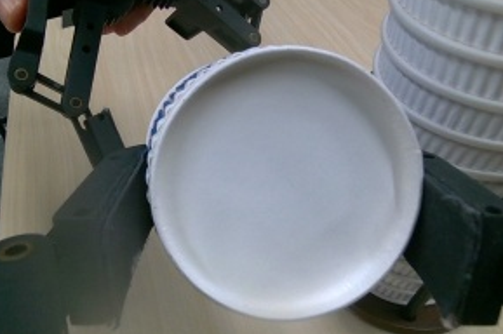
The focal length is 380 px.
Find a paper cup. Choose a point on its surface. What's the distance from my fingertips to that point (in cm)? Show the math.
Where the fingertips would meet: at (262, 169), depth ≈ 11.2 cm
Paper cup: at (286, 174), depth ≈ 8.1 cm
Forward = object depth − fingertip depth = 8.1 − 11.2 = -3.1 cm
Right of the fingertips ≈ 0.3 cm
Down from the fingertips ≈ -0.1 cm
Distance = √(forward² + right² + down²) = √((-3.1)² + 0.3² + (-0.1)²) = 3.1 cm
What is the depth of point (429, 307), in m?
0.216
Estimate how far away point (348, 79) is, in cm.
7.7
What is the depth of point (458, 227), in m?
0.072
